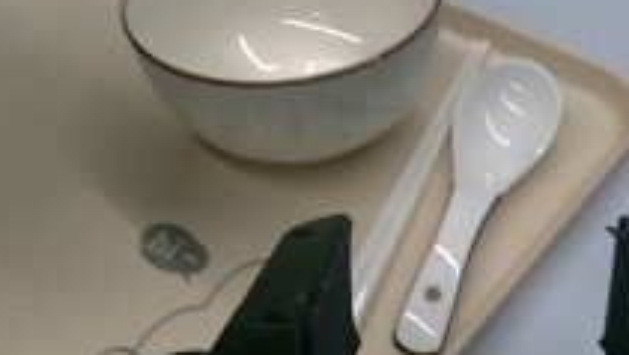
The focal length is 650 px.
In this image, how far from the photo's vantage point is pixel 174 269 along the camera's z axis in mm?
247

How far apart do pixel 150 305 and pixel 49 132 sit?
4.37 inches

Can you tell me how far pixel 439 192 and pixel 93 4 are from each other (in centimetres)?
22.3

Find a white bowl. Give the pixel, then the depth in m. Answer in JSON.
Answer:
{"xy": [287, 31], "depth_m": 0.303}

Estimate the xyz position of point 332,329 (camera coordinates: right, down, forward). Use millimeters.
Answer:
(2, 20, 86)

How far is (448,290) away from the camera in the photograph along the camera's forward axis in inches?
8.52

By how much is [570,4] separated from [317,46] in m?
0.136

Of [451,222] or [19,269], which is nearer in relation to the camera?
[451,222]

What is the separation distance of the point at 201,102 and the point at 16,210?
0.105m

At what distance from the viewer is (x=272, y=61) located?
303mm

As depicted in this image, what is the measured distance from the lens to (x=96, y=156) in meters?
0.294

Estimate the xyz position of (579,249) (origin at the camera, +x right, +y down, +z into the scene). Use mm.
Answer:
(99, 26, 229)

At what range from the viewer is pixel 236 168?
27.8 centimetres

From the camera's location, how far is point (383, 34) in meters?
0.291

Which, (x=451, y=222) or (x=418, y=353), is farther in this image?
(x=451, y=222)

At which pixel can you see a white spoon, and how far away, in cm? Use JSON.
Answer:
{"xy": [475, 195], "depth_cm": 24.0}

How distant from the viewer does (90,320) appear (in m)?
0.238

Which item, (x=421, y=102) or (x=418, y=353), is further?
(x=421, y=102)

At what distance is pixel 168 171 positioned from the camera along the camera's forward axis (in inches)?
11.14
